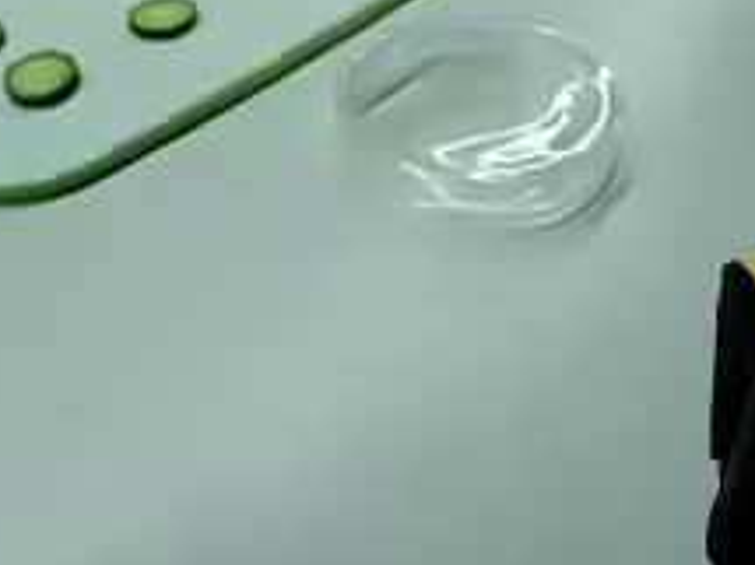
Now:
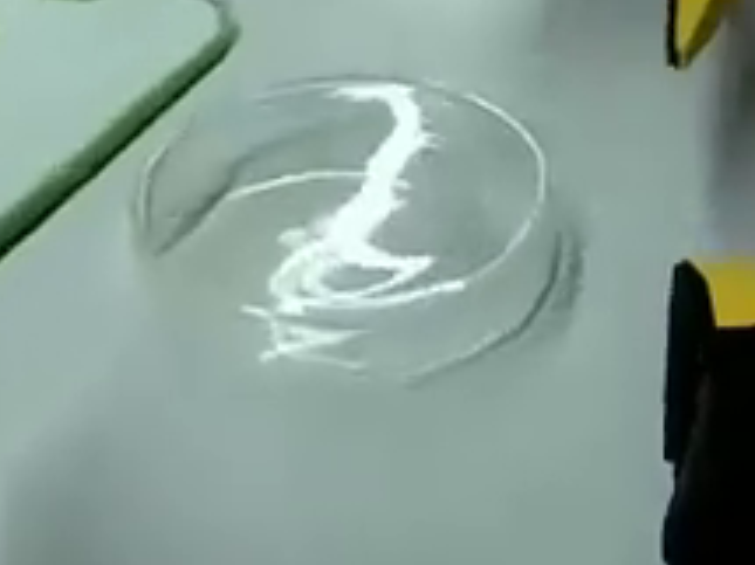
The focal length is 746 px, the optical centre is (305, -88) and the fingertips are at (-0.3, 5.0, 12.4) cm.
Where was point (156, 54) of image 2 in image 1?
out of view
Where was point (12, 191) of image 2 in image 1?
[260, 58]
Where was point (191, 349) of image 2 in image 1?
[362, 187]
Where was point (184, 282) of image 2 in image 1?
[366, 140]
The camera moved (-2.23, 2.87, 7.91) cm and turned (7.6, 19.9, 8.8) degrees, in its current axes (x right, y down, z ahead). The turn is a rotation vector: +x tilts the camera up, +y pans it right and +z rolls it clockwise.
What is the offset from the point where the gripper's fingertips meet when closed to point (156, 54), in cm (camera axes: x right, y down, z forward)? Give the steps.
Same point in image 1: out of view, so can't triangulate
Depth by eye ≈ 28.3 cm
Right of the camera ≈ -5.8 cm
Down from the camera ≈ 5.5 cm
Offset = (right, down, depth) − fingertips = (-5.8, 5.5, 28.3) − (-0.3, 5.0, 12.4) = (-5.5, 0.5, 15.9) cm
Between the fingers? no
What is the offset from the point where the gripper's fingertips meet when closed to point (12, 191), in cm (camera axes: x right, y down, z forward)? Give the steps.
Same point in image 1: (260, 58)
Lens distortion: too large to triangulate
Depth by eye ≈ 19.6 cm
Right of the camera ≈ -8.6 cm
Down from the camera ≈ 8.2 cm
Offset = (right, down, depth) − fingertips = (-8.6, 8.2, 19.6) − (-0.3, 5.0, 12.4) = (-8.3, 3.2, 7.2) cm
Between the fingers? no
